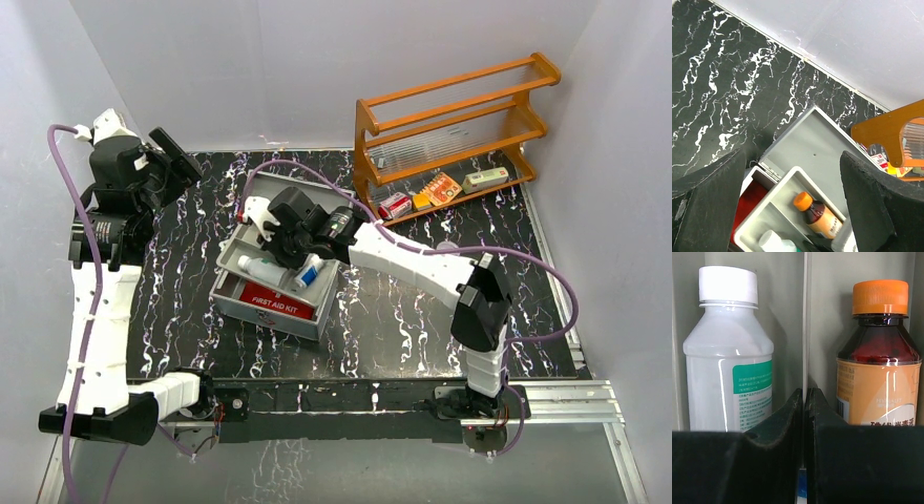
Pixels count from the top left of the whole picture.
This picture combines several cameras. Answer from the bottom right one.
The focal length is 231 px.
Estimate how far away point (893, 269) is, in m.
0.14
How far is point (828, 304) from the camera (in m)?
0.14
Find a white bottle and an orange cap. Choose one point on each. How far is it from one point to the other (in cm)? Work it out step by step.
White bottle: pixel (728, 351), depth ≈ 10.5 cm
Orange cap: pixel (881, 298), depth ≈ 10.8 cm
Gap in the image plane ≈ 7.5 cm
Depth gap = 10.8 - 10.5 = 0.3 cm
Straight-line distance = √(gap in the image plane² + depth gap²) = √(7.5² + 0.3²) = 7.5 cm
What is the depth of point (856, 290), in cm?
11.6
